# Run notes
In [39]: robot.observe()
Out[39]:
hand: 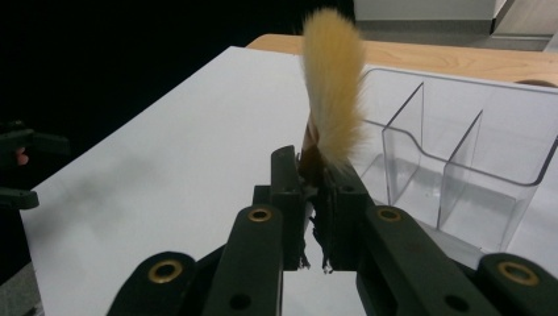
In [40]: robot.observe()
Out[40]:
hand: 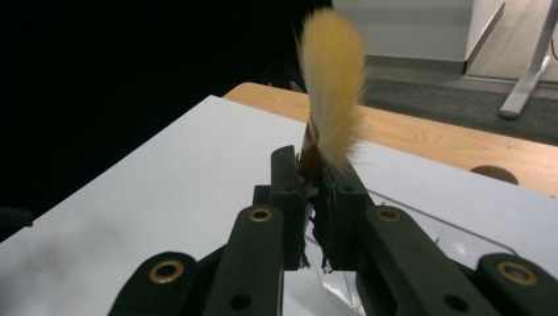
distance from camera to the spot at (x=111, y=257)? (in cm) 38.3
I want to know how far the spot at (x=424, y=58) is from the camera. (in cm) 168.9
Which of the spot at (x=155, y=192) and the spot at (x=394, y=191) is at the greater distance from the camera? spot at (x=155, y=192)
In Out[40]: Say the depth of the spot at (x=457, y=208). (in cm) 30.3
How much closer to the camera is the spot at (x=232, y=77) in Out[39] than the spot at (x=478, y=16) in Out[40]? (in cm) 98.3
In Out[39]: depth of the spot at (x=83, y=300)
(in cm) 29.7
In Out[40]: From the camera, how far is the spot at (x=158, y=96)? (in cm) 99.9
